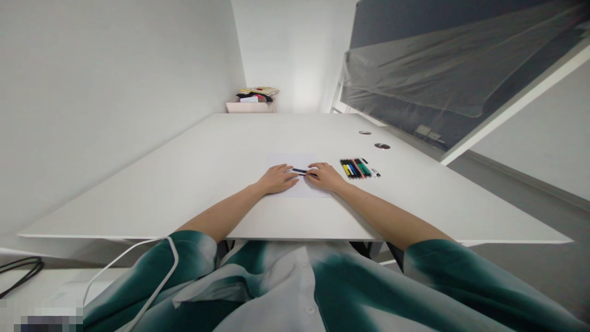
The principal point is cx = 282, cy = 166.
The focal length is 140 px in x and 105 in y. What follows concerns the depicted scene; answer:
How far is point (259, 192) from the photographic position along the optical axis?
384 millimetres

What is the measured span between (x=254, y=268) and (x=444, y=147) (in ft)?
3.22

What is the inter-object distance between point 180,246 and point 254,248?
180 millimetres

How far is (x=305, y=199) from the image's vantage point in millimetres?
434

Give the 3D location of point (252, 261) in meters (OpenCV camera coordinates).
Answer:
(-0.067, 0.279, 0.318)

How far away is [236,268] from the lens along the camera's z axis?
277mm

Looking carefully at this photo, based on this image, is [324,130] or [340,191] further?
[324,130]

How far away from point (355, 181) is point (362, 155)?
22.0 centimetres

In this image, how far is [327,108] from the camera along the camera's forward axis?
259.8 cm

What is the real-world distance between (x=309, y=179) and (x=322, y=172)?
51mm

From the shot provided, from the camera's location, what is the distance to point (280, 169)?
449mm

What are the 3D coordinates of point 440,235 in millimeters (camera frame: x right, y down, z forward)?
(280, 161, 253)

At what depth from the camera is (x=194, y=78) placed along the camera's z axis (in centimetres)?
115.8

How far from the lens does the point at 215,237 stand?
0.28 meters

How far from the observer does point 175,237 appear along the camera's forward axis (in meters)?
0.25

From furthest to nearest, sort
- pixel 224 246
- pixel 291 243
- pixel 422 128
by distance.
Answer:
pixel 422 128
pixel 224 246
pixel 291 243

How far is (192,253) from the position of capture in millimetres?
233

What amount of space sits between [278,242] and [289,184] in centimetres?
20.0

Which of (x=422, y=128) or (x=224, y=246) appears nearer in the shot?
(x=224, y=246)

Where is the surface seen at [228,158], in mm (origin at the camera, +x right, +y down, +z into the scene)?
(-232, -50, 614)

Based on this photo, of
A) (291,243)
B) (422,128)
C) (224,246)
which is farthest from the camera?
(422,128)

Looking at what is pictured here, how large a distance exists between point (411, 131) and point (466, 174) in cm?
74.0

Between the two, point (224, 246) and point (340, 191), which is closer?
point (340, 191)
